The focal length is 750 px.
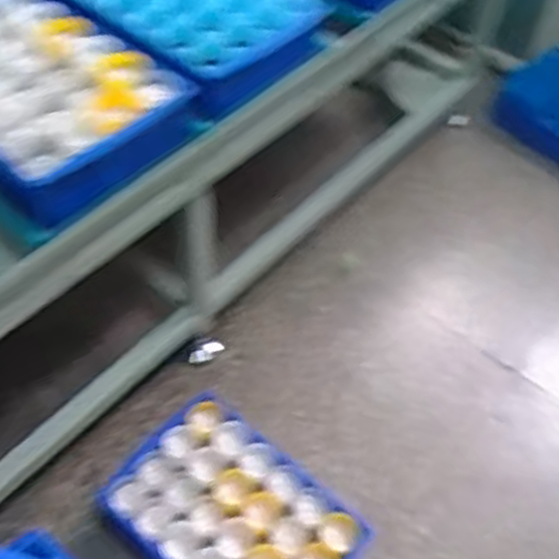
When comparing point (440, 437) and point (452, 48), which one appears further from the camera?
point (452, 48)

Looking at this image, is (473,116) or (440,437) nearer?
(440,437)

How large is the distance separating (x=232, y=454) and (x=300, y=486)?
0.13 m

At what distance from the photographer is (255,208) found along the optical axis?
176.4 cm

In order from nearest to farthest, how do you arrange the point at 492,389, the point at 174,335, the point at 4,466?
the point at 4,466 → the point at 174,335 → the point at 492,389

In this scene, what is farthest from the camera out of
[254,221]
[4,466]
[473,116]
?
[473,116]

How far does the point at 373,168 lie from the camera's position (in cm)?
174.2

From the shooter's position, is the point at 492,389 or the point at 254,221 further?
the point at 254,221

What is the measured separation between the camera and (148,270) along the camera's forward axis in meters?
1.46

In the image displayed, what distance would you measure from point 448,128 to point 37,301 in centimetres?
135.4

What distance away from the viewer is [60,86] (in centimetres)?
102.6

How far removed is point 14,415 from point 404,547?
0.79m

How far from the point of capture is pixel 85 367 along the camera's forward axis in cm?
154.1

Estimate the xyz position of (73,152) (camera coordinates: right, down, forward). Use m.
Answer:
(-0.259, -0.161, 0.938)

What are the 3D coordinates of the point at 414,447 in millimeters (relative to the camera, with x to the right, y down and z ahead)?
(267, 328, 1508)

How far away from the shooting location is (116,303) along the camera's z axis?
4.854ft

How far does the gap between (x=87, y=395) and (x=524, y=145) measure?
4.356ft

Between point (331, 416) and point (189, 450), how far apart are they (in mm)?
323

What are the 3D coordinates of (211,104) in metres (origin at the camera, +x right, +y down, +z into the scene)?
(-0.096, -0.249, 1.043)

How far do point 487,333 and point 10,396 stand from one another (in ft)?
3.29

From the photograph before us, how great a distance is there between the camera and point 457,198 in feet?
6.15

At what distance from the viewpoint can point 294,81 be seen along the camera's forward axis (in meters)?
1.17

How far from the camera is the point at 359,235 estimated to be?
178.5 cm
